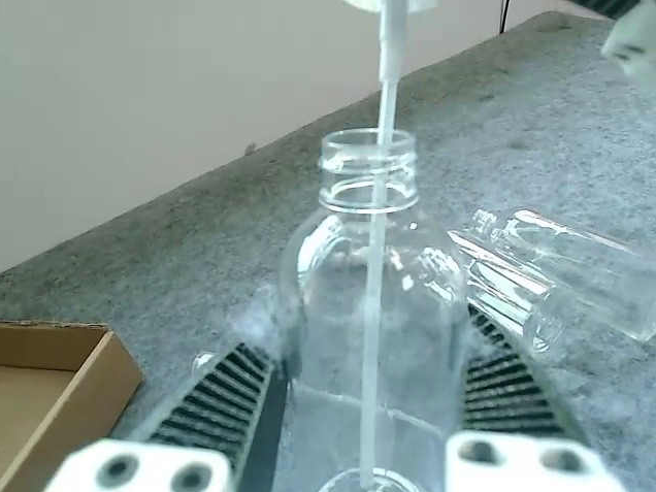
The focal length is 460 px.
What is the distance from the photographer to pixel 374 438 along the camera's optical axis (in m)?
0.112

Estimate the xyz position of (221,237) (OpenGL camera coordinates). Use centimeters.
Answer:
(-8.9, 0.7, -38.6)

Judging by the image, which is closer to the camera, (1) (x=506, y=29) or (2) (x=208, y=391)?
(2) (x=208, y=391)

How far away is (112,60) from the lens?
400mm

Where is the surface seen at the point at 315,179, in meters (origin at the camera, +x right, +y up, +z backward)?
(-0.012, 0.061, -0.426)

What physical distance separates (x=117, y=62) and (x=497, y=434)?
0.428 m

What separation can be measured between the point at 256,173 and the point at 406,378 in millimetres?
379

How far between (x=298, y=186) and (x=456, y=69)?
27.6 centimetres

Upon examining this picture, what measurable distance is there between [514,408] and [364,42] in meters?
0.507

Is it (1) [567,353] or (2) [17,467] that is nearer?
(2) [17,467]

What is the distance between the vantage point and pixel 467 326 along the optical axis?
0.108 meters

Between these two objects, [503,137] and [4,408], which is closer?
[4,408]

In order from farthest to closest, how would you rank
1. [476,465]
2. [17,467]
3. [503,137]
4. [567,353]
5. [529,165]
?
[503,137]
[529,165]
[567,353]
[17,467]
[476,465]

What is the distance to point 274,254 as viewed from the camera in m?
0.353

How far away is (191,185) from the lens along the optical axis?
1.552 ft

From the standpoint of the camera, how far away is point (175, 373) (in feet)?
0.919

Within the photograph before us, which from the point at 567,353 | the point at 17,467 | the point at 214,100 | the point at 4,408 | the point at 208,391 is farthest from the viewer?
the point at 214,100

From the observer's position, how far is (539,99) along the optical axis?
17.90 inches

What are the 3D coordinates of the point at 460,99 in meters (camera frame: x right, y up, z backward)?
(0.140, 0.155, -0.494)

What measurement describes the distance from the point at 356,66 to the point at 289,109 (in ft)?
0.314

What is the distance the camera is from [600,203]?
0.317 metres

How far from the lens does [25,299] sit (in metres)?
0.377

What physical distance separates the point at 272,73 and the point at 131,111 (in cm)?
14.6
